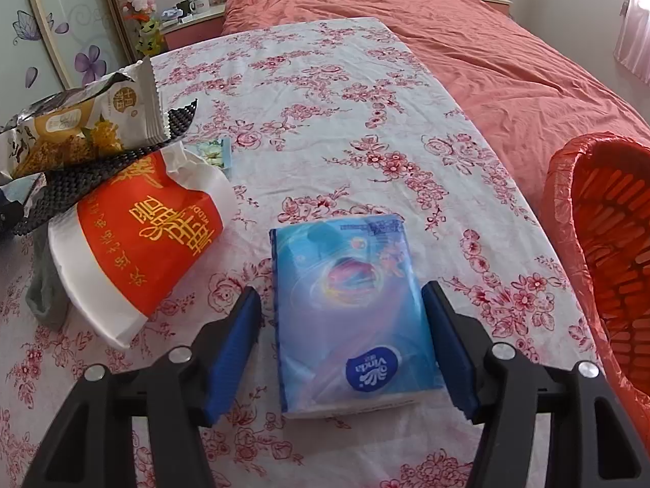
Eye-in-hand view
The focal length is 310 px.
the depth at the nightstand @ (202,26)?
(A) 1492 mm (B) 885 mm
A
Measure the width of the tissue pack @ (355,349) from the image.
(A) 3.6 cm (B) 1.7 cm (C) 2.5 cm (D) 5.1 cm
D
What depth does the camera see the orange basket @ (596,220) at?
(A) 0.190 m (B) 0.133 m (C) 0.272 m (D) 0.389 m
C
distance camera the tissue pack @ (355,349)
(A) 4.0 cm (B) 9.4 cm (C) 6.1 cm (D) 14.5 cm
B
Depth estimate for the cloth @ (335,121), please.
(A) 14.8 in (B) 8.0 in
B
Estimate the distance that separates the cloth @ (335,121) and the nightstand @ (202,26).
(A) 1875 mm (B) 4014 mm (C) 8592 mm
A
